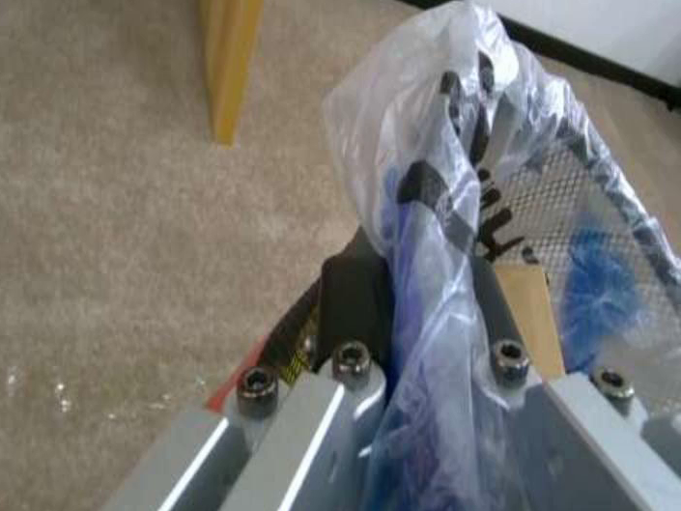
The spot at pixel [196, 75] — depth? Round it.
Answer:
72 centimetres
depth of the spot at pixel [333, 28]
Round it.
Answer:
96 centimetres
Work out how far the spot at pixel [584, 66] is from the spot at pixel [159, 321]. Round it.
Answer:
141 centimetres
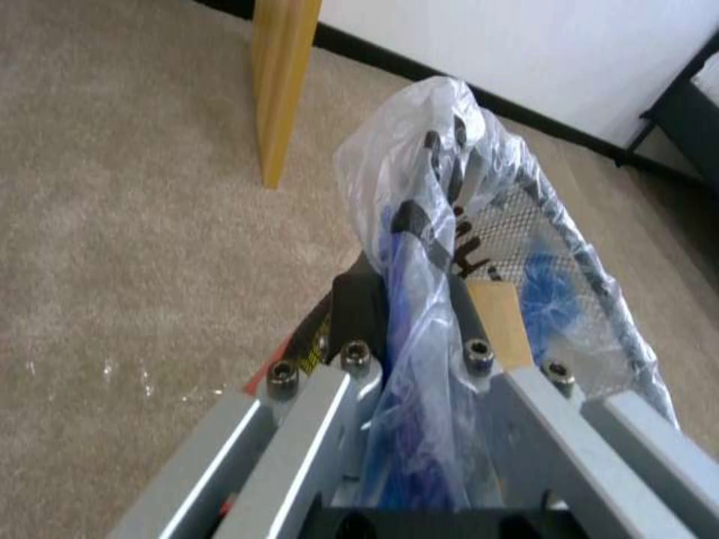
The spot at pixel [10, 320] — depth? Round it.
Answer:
40 centimetres
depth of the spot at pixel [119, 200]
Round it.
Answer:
53 centimetres
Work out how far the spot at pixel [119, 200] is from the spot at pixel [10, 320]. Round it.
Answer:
18 centimetres
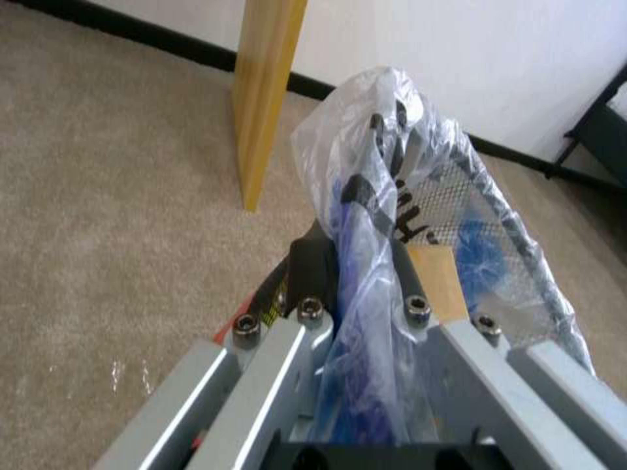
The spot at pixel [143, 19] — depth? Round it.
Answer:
86 centimetres
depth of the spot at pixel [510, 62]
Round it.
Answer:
123 centimetres
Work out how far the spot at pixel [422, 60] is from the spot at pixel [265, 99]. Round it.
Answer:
78 centimetres
